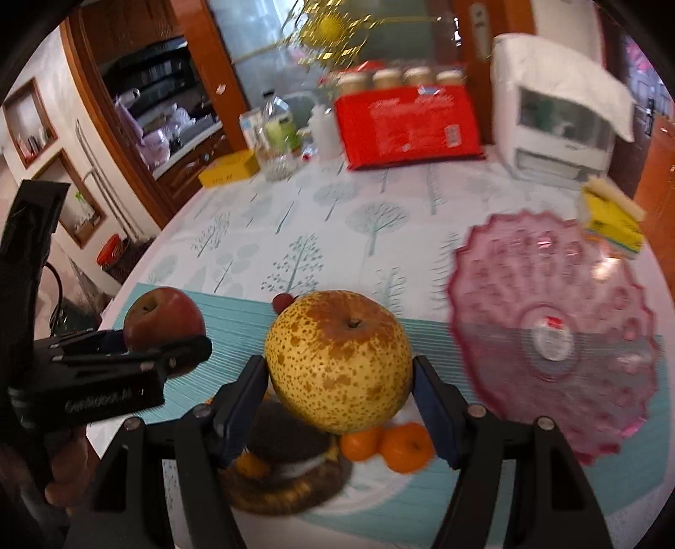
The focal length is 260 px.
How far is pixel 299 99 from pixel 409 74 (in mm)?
256

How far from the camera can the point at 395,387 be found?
94 millimetres

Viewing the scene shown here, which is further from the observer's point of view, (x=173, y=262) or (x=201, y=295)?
(x=173, y=262)

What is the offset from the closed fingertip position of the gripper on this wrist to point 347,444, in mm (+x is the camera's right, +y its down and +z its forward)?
(6, 85, 50)

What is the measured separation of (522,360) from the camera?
0.205 m

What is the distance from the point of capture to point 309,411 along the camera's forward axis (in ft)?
0.308

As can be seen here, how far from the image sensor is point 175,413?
0.829 feet

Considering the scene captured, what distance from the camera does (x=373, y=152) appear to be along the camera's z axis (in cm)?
43.2

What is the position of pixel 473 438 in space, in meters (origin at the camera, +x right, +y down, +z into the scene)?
(0.041, 0.044, 0.060)

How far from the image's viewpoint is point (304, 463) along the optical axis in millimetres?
199

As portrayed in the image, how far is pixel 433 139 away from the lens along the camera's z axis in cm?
40.4

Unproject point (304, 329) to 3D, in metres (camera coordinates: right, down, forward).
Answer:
(-0.013, 0.015, 0.101)

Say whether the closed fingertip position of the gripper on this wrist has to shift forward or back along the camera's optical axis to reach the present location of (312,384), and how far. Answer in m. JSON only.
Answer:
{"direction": "back", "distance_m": 0.039}

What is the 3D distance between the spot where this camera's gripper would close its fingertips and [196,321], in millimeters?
104

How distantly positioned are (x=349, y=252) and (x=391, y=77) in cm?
36.1

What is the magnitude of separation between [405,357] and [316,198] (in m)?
0.406

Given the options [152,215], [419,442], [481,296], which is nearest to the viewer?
[419,442]

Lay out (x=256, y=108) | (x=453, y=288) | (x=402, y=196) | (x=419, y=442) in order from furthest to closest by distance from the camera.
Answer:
(x=256, y=108), (x=402, y=196), (x=453, y=288), (x=419, y=442)

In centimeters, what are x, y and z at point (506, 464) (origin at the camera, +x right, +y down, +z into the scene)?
(15.1, 15.6, 15.5)

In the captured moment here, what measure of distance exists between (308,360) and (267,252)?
32.1cm

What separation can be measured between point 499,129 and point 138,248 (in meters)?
1.719

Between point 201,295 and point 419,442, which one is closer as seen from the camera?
point 419,442

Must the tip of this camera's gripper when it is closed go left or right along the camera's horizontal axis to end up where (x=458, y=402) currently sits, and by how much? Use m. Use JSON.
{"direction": "right", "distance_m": 0.041}

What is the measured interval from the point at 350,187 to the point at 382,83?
0.225 meters

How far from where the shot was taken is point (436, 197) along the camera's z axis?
382 mm

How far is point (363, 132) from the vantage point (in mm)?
412

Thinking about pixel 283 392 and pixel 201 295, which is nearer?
pixel 283 392
